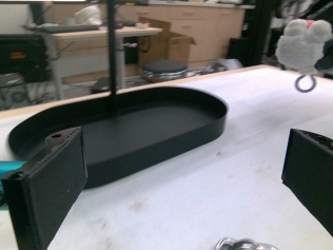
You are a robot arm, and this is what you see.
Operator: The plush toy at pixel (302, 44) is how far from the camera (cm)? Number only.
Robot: 26.3
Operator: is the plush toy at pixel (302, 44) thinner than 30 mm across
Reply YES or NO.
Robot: NO
